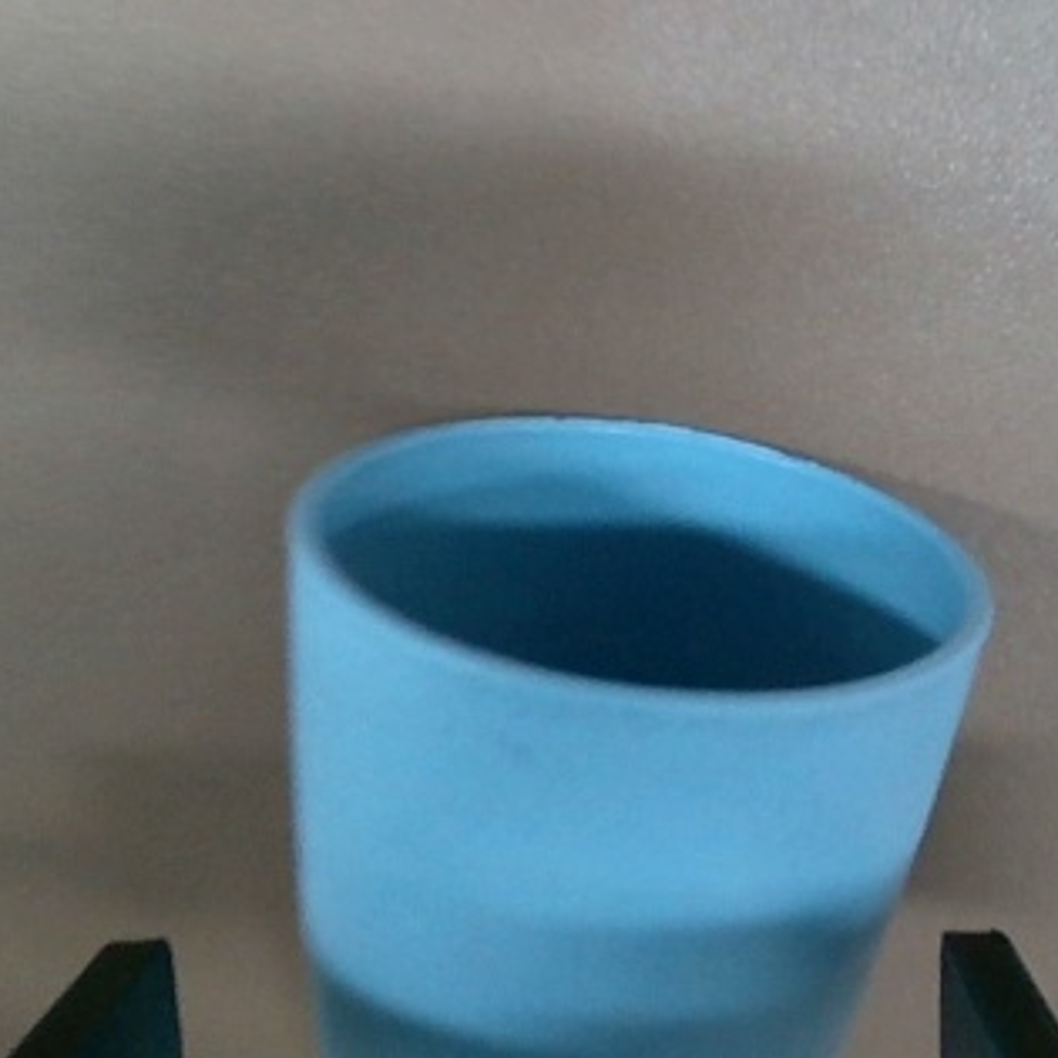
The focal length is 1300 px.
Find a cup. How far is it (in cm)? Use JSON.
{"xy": [653, 972], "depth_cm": 12.8}
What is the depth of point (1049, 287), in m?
0.16
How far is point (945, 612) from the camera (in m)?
0.16
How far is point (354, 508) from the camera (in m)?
0.16
